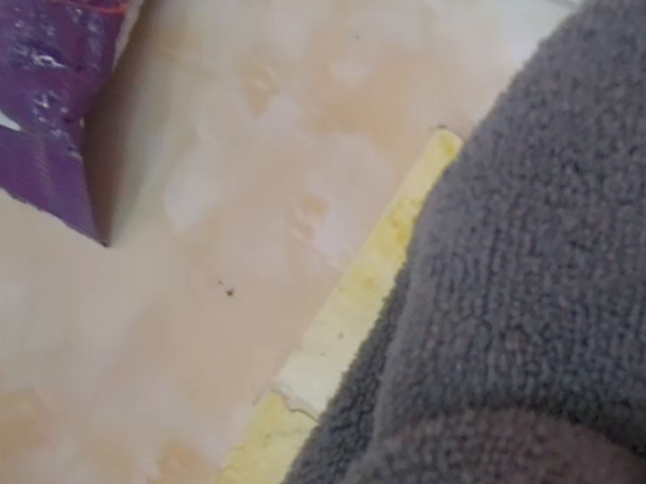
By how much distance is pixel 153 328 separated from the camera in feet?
0.50

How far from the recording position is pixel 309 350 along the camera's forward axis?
0.13 m

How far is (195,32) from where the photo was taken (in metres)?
0.16

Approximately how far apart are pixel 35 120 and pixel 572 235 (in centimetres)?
12.8

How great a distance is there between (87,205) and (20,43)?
0.03 m

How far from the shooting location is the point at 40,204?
17.3 cm

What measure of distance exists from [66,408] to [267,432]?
0.05 m

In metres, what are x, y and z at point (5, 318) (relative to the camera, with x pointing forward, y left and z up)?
(0.176, 0.071, -0.019)

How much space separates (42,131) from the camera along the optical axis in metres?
0.16

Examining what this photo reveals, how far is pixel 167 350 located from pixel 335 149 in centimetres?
5.3

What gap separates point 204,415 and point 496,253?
0.09 meters

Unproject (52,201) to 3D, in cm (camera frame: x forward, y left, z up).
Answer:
(16.9, 5.7, 0.6)

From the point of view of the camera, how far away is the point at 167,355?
0.486ft

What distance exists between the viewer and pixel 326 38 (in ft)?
0.48

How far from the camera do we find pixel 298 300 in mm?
134

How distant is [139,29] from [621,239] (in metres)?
0.13

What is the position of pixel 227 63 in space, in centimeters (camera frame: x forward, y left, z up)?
(15.7, 1.8, 3.4)

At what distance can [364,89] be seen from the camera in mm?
137
